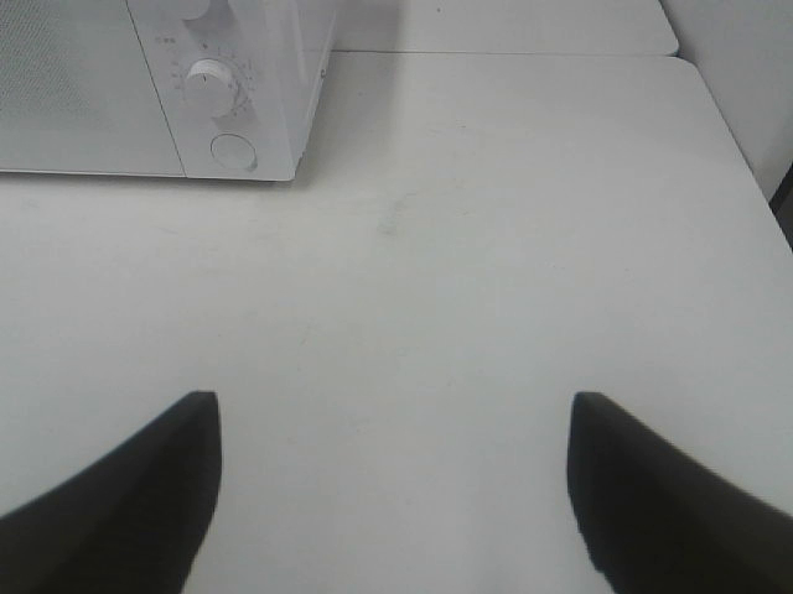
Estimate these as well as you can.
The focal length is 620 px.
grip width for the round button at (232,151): 35 millimeters
